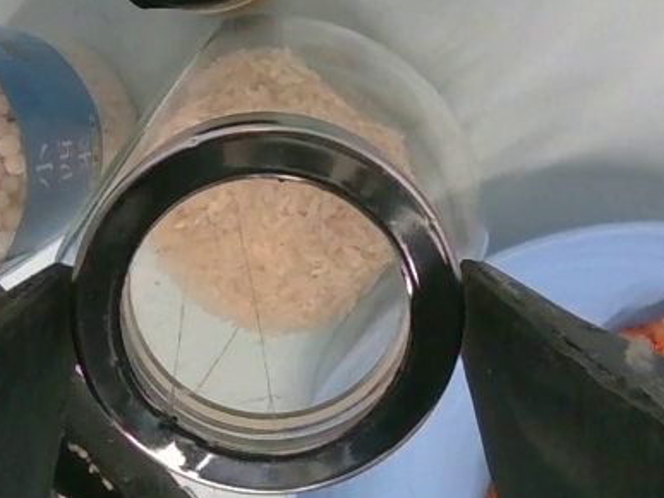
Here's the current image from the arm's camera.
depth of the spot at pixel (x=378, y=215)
~0.125 m
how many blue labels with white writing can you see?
just one
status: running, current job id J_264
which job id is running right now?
the current job id is J_264.
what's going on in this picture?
a gripper is holding a shiny dark ring with a clear middle over a see-through container of rice, with a labelled jar on the left and a light blue dish on the right.
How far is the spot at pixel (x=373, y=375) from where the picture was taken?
~0.139 m
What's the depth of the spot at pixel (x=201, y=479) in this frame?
~0.133 m
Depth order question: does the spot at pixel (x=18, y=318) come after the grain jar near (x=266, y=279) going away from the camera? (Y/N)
N
